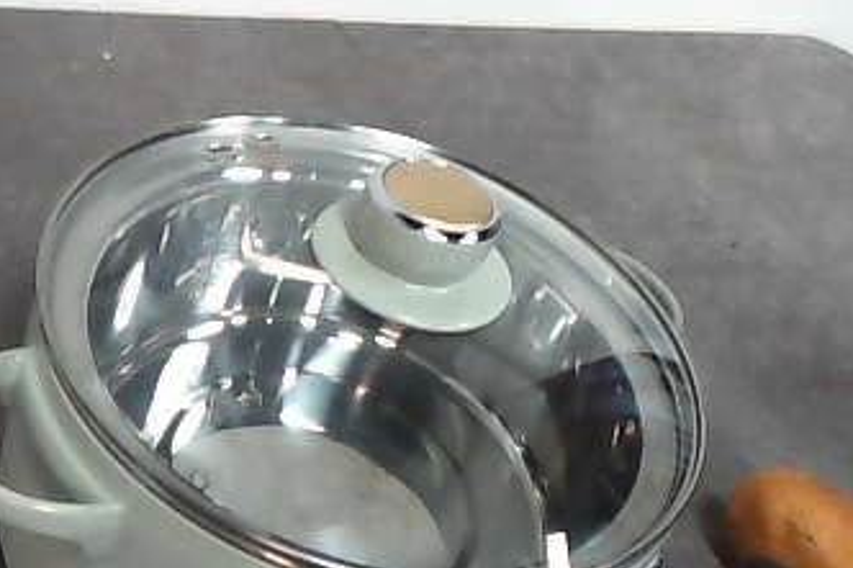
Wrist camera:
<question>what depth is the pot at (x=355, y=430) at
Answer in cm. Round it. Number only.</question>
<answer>54</answer>
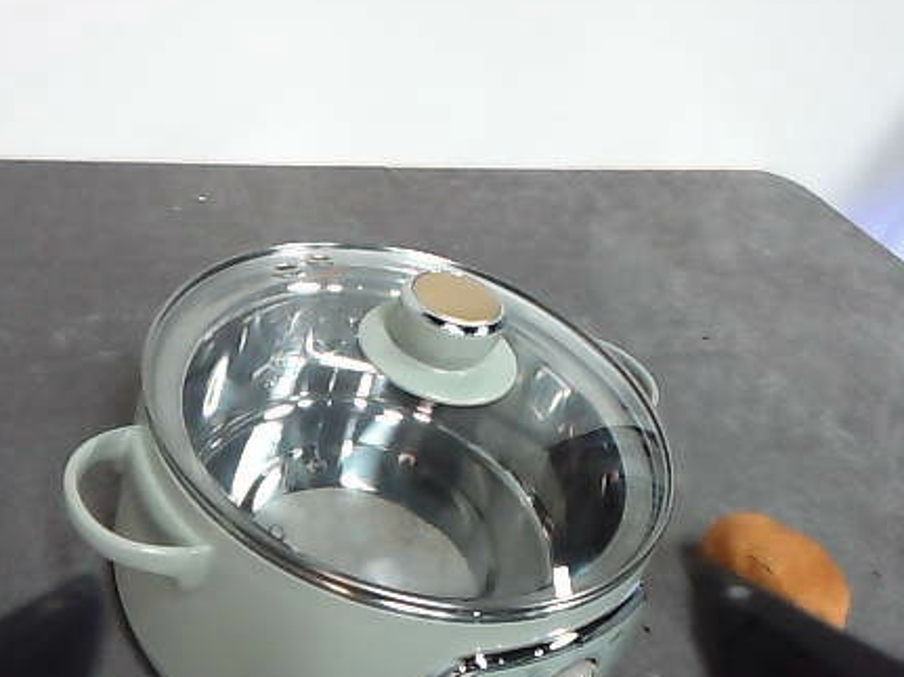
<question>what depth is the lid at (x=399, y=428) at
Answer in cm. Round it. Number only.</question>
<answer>53</answer>
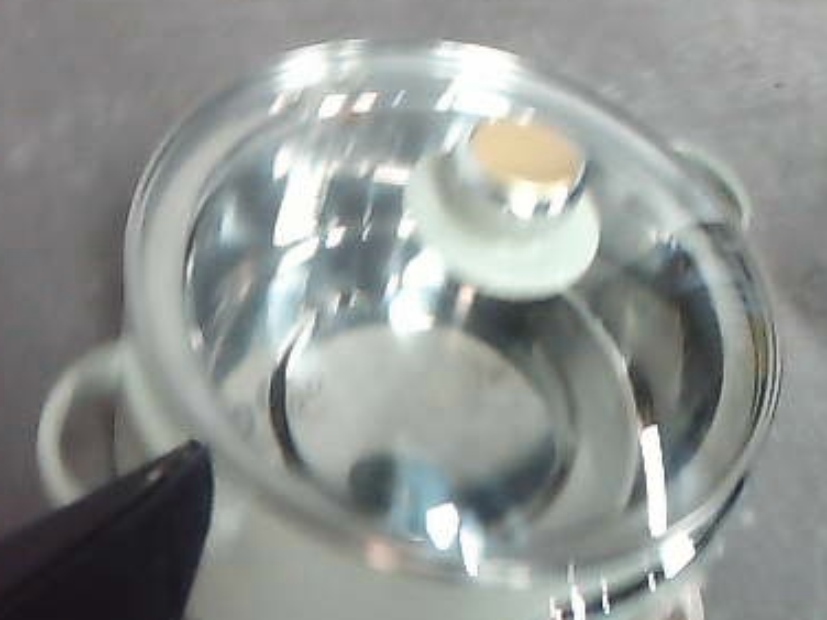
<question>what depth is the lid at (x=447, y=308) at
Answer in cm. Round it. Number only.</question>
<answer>50</answer>
